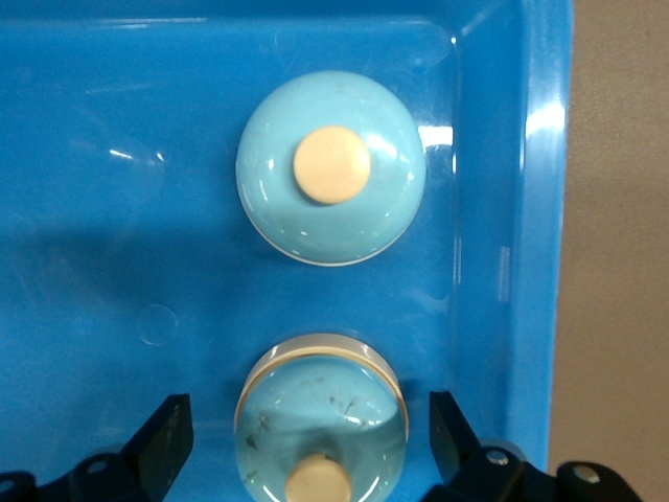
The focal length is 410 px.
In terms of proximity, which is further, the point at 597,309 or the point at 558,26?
the point at 597,309

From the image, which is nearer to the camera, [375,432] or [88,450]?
[375,432]

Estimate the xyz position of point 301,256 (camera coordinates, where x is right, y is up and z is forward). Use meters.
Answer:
(-0.011, -0.001, 0.128)

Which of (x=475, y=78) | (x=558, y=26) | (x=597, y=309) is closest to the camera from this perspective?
(x=558, y=26)

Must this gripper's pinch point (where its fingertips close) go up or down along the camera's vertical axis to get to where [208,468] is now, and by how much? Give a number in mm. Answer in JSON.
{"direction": "down", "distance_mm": 27}

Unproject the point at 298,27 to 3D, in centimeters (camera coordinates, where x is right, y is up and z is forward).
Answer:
(-1.3, 7.8, 14.0)

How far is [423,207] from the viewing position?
149 mm

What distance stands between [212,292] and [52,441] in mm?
91

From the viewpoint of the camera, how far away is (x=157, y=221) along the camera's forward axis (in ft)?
0.49

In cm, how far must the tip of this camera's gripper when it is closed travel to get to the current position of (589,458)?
11.8

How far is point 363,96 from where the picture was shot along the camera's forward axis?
0.374 feet

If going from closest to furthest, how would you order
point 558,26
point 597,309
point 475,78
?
point 558,26
point 475,78
point 597,309

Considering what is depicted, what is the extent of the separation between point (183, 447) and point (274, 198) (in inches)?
3.74

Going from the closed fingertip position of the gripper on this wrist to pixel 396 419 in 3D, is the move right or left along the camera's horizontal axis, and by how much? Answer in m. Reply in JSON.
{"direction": "right", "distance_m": 0.030}

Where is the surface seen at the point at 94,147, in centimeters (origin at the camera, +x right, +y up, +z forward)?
(-8.8, 3.8, 14.5)

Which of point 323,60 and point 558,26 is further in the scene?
point 323,60

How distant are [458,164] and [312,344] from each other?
84 mm

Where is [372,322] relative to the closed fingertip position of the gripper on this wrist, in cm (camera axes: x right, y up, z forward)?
(2.4, 3.3, -0.9)

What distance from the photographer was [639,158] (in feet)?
0.49

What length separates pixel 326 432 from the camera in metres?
0.12

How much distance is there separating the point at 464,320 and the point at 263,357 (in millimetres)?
76

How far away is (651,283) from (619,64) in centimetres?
8.4

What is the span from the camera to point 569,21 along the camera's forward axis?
113 millimetres

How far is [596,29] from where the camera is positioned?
0.14 meters

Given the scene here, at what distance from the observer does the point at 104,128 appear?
0.473 feet

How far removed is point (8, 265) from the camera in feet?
0.49

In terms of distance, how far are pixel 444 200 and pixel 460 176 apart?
0.033 feet
